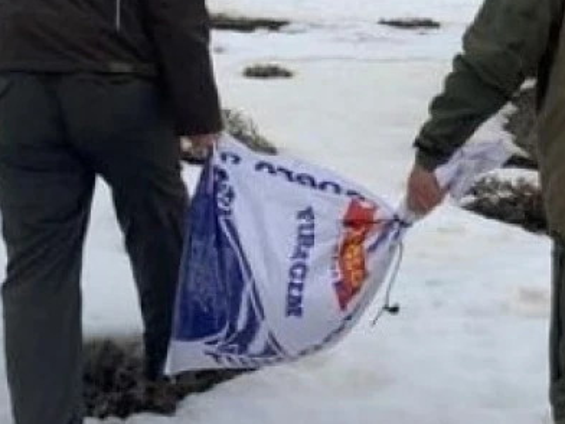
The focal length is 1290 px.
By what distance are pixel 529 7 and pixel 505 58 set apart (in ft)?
0.44

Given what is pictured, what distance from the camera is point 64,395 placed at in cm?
389

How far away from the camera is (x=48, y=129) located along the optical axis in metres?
3.78

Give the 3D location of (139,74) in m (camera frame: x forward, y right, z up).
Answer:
(3.80, -0.42, 0.41)

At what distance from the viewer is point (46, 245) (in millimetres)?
3863

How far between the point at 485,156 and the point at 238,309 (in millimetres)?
866

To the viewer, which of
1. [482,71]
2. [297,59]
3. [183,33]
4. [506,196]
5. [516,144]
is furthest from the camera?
[297,59]

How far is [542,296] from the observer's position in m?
5.76

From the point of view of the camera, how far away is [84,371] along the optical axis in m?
4.71

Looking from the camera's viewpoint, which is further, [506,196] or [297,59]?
[297,59]

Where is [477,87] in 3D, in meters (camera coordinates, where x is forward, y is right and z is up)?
(3.20, 0.49, 0.31)

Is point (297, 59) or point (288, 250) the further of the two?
point (297, 59)

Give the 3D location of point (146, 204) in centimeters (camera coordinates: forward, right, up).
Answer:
(406, -43, 3)

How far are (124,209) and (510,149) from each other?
123 centimetres

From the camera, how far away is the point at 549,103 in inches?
123

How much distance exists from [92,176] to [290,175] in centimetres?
61

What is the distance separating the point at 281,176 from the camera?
3904 mm

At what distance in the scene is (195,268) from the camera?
3.92 metres

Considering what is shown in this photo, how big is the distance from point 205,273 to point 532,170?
4.90 metres

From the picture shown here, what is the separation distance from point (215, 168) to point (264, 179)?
0.50ft

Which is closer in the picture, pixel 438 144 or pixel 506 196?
pixel 438 144

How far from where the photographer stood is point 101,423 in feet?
14.3

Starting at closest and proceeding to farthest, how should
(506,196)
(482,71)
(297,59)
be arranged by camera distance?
(482,71)
(506,196)
(297,59)
